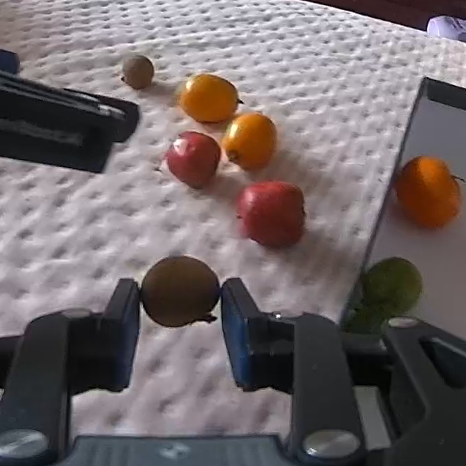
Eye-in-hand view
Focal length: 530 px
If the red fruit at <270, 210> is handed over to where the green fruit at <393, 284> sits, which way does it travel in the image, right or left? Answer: right
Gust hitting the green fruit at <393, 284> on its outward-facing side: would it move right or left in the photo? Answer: left
